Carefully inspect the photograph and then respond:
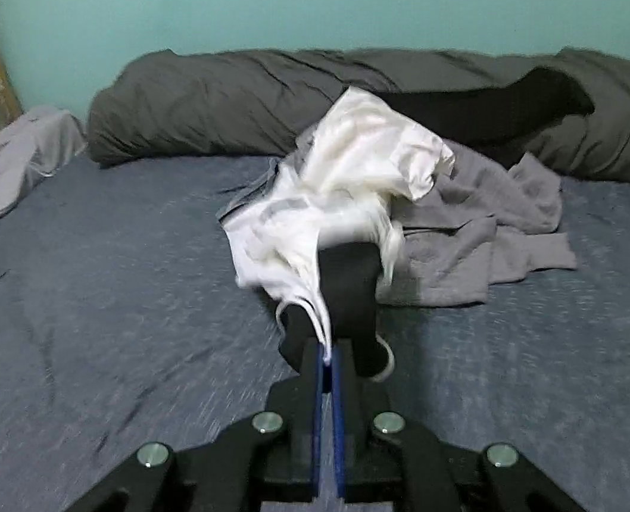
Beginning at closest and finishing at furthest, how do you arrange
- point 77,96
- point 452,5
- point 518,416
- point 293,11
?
1. point 518,416
2. point 452,5
3. point 293,11
4. point 77,96

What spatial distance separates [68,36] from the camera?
98.0 centimetres

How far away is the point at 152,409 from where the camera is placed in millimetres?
338

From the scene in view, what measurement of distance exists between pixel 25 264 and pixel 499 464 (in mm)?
823

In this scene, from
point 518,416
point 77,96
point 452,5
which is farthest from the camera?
point 77,96

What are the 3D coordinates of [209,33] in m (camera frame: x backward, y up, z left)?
(-0.894, 0.648, 0.311)

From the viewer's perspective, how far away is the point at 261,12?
82.4 centimetres

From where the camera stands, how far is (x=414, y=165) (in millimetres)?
488

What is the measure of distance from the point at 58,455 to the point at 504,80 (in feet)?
2.989

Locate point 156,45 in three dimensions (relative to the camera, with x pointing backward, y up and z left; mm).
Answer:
(-952, 674, 511)

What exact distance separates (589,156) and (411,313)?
1.565 feet

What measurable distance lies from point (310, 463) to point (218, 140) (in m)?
0.759

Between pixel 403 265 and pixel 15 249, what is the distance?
2.680 ft

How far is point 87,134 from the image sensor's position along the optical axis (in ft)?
2.609

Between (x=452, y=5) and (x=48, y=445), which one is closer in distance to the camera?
(x=48, y=445)

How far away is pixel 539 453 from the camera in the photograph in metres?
0.252

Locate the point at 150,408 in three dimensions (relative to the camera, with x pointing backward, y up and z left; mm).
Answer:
(-339, -162, 176)

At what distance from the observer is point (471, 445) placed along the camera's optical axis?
27.7cm

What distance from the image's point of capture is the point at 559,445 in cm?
25.2

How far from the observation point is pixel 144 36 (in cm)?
93.8

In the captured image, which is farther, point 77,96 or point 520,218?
point 77,96

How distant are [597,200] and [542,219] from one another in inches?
7.19

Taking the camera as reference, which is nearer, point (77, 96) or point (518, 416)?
point (518, 416)
